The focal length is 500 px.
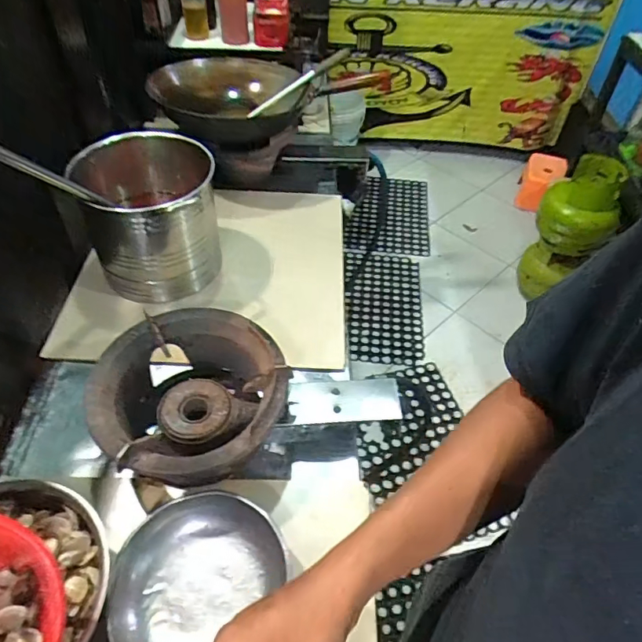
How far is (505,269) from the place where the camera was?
227.9cm

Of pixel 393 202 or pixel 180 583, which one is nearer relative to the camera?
pixel 180 583

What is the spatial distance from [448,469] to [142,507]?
1.996ft

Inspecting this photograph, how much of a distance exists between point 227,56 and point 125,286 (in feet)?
2.71

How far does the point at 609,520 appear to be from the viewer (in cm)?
20.5

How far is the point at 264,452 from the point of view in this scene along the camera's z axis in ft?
2.97

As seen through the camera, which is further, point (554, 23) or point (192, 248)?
point (554, 23)

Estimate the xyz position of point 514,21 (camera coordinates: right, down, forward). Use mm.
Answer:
(900, -1393, 2343)

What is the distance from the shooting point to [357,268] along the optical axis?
221.3 cm

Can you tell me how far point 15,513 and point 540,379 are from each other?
72.8 cm

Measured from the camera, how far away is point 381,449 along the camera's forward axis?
1593 mm

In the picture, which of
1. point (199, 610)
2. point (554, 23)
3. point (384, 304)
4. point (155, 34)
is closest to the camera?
point (199, 610)

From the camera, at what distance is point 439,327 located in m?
2.02

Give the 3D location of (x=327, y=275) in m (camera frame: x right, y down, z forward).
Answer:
(0.019, -0.132, 1.450)

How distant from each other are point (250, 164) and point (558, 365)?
1.18 metres

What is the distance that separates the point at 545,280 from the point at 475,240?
1.599 feet

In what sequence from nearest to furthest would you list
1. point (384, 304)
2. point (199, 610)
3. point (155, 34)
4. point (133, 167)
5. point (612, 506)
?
point (612, 506) → point (199, 610) → point (133, 167) → point (155, 34) → point (384, 304)

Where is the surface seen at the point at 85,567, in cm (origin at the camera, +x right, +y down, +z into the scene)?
(-32.0, 33.6, 68.5)

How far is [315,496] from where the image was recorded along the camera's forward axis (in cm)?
85.0

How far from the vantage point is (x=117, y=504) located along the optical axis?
2.685 ft

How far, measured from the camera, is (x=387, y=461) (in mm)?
1582

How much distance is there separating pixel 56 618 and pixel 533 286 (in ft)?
6.46
